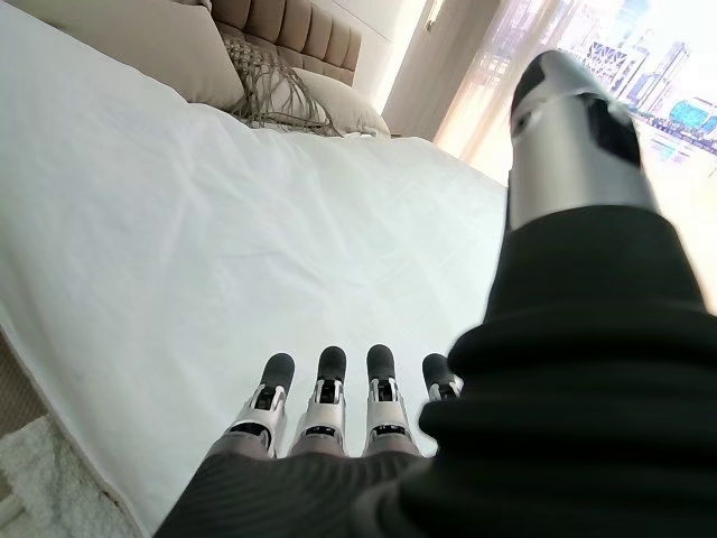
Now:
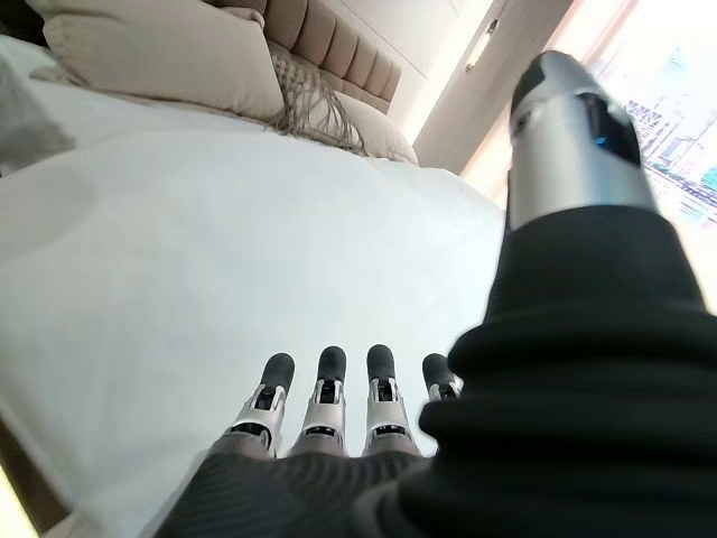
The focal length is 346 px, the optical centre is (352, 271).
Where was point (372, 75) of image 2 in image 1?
[331, 45]
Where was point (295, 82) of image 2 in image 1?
[252, 65]
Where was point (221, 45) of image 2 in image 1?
[168, 37]
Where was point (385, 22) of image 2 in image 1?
out of view
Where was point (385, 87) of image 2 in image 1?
[347, 56]
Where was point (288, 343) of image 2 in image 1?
[272, 338]
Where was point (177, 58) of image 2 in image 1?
[125, 59]
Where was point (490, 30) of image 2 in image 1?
out of view
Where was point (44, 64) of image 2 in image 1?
out of view
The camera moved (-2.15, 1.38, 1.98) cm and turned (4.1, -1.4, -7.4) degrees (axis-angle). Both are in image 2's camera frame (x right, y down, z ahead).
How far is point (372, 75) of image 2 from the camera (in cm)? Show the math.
In image 1: (331, 45)
Lens distortion: small
With the camera's turn undone = (331, 45) rotated by (-4.1, 1.4, 7.4) degrees = (367, 79)
Parallax in x = 367 - 372 = -5 px, too small to triangulate
Depth ≈ 189.1 cm
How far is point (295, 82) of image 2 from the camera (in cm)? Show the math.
In image 1: (252, 65)
Lens distortion: small
With the camera's turn undone = (252, 65) rotated by (-4.1, 1.4, 7.4) degrees = (289, 88)
Parallax in x = 289 - 295 = -6 px, too small to triangulate
Depth ≈ 118.5 cm
